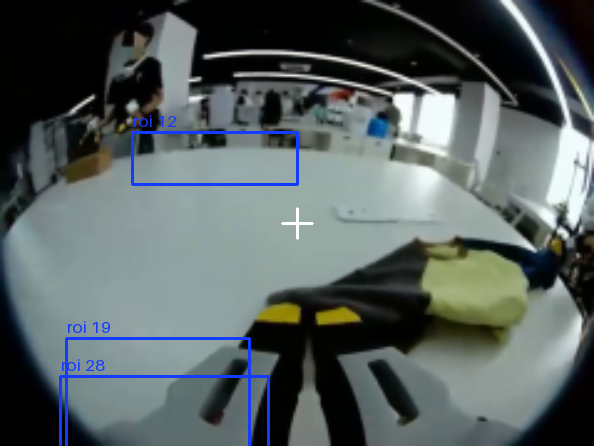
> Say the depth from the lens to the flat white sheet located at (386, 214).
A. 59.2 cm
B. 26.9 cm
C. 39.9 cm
C. 39.9 cm
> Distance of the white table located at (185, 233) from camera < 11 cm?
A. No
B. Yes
A. No
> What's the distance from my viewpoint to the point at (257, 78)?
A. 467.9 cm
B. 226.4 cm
A. 467.9 cm
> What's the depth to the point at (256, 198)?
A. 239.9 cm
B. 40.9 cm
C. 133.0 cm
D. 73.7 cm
B. 40.9 cm
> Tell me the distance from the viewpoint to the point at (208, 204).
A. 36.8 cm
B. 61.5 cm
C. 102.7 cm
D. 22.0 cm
A. 36.8 cm
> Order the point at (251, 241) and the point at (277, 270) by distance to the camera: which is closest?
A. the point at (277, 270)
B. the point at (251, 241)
A. the point at (277, 270)
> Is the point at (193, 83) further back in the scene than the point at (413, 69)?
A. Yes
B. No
A. Yes
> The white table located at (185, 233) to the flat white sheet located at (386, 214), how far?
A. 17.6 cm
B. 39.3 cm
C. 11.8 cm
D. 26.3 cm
B. 39.3 cm
